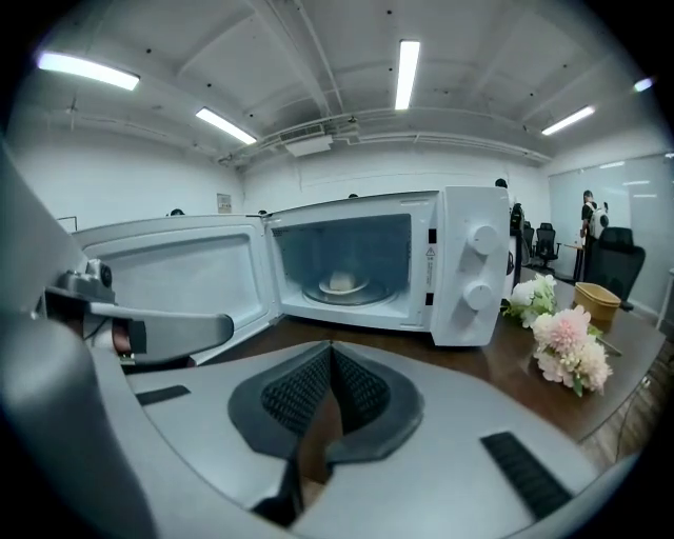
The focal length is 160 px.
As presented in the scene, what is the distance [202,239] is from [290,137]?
3.597 m

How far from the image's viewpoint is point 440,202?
0.193 meters

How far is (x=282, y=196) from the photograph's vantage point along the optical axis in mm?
3687

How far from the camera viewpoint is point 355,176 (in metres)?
3.197

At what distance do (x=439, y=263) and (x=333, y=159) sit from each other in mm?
3886

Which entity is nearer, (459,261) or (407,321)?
(459,261)

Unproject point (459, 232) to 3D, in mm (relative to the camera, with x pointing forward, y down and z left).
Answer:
(175, -46, -161)

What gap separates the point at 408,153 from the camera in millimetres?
2796

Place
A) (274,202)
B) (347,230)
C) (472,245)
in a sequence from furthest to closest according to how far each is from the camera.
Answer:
1. (274,202)
2. (347,230)
3. (472,245)

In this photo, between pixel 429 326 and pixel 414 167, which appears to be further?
pixel 414 167

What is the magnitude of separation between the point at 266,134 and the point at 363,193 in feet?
8.227

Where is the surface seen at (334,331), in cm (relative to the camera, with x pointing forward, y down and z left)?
(31.6, 13.3, 0.4)

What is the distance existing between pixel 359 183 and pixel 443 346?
141.37 inches

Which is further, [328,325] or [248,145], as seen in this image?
[248,145]

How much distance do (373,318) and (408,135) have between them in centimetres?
365.4

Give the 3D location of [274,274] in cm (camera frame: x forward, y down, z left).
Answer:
(34.5, 1.6, 13.9)

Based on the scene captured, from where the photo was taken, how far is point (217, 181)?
9.626ft

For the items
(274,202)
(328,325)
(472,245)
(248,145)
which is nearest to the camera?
(472,245)

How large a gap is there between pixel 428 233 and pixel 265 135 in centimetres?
408.0

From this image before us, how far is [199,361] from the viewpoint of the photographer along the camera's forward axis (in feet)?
0.643

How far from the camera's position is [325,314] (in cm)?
32.1

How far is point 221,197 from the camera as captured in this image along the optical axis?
3.133 metres

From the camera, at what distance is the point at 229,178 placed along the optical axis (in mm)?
3222
